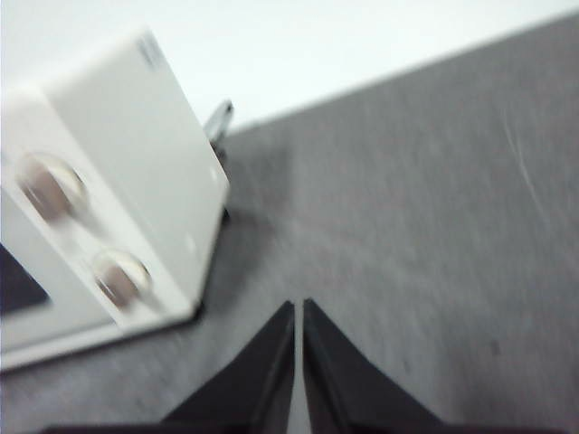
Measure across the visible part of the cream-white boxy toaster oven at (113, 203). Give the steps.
Real size ≈ 23.6 cm
Edges: (113, 339), (115, 43)
Size in pixels = √((115 - 113)² + (339 - 43)²) = 296 px
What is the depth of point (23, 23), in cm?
61.9
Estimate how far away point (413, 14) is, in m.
0.620
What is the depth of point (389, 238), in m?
0.350
